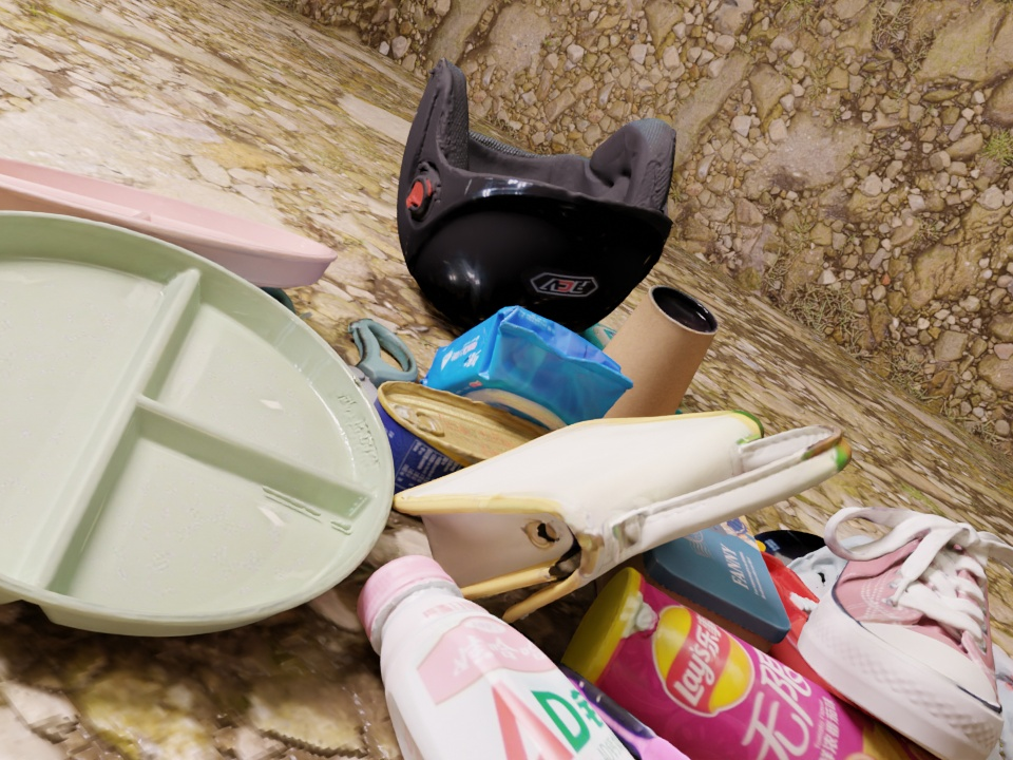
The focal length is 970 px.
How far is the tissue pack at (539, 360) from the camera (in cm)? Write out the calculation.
Endpoints: (442, 346), (612, 406)
Real size ≈ 11.7 cm
Apparent size = √((612 − 442)² + (406 − 346)²) = 180 px
Depth = focal length × real size ÷ apparent size = 970 × 11.7 ÷ 180 = 63.0 cm
